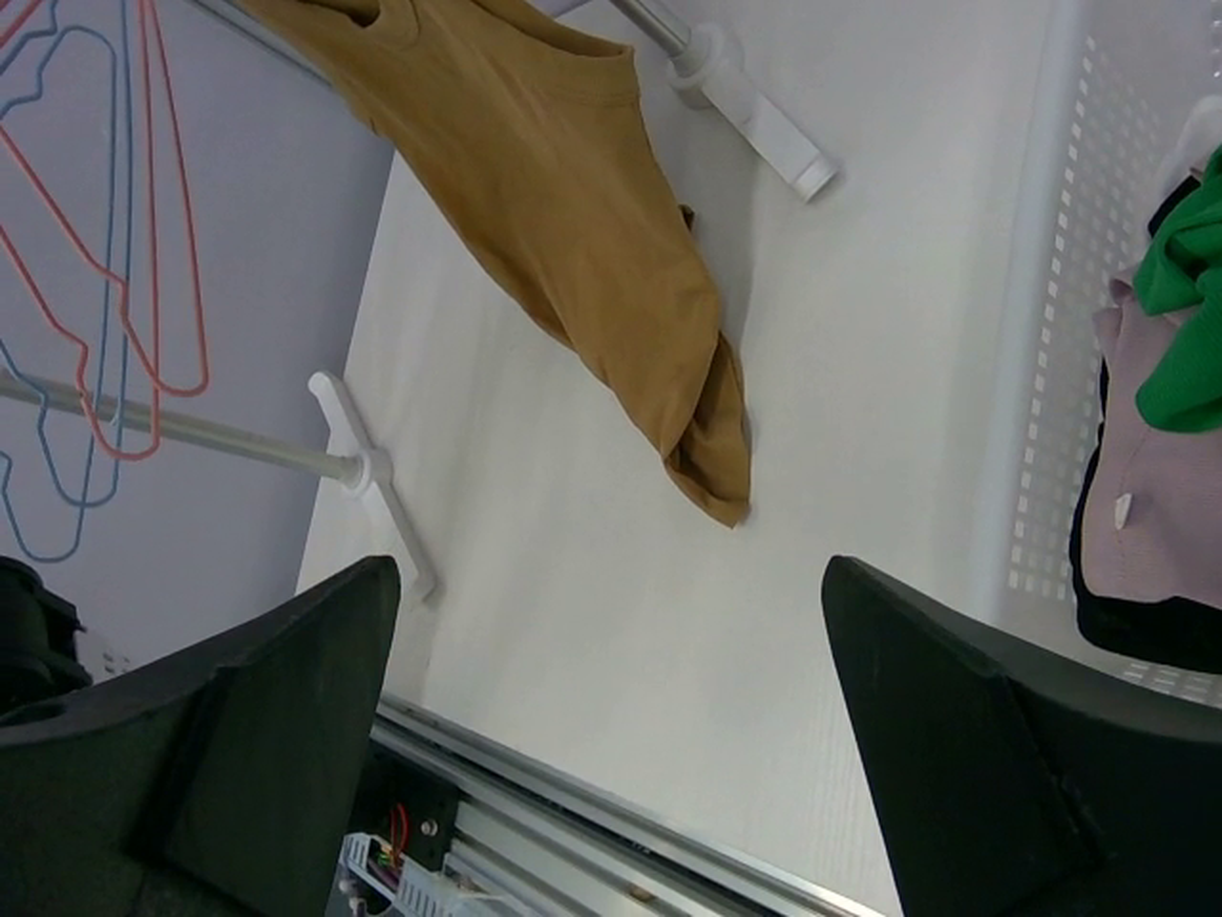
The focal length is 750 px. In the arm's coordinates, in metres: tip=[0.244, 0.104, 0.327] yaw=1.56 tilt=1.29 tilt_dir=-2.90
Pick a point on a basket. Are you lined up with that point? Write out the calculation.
Basket: pixel (1127, 67)
Going straight down, the gripper lands at: (1017, 652)
Error right in the picture: about 0.105 m
Error up in the picture: about 0.249 m
Picture right, in the arm's axes = (cos(yaw), sin(yaw)) = (cos(1.56), sin(1.56)) = (0.011, 1.000)
Picture up, in the arm's axes = (-sin(yaw), cos(yaw)) = (-1.000, 0.011)
Move = error right * picture right + error up * picture up = 0.105 * (0.011, 1.000) + 0.249 * (-1.000, 0.011) = (-0.248, 0.108) m
Goal = tip + move = (0.244, 0.104) + (-0.248, 0.108) = (-0.004, 0.212) m
Distance to move = sqrt((-0.248)^2 + 0.108^2) = 0.270 m
Lined up (within 0.02 m)? 0.270 >= 0.02, so no
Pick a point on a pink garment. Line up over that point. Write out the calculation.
Pink garment: pixel (1152, 520)
Going straight down, the gripper lands at: (1017, 652)
Error right in the picture: about 0.075 m
Error up in the picture: about 0.038 m
Picture right, in the arm's axes = (cos(yaw), sin(yaw)) = (cos(1.56), sin(1.56)) = (0.011, 1.000)
Picture up, in the arm's axes = (-sin(yaw), cos(yaw)) = (-1.000, 0.011)
Move = error right * picture right + error up * picture up = 0.075 * (0.011, 1.000) + 0.038 * (-1.000, 0.011) = (-0.037, 0.075) m
Goal = tip + move = (0.244, 0.104) + (-0.037, 0.075) = (0.207, 0.179) m
Distance to move = sqrt((-0.037)^2 + 0.075^2) = 0.084 m
Lined up already (within 0.02 m)? 0.084 >= 0.02, so no
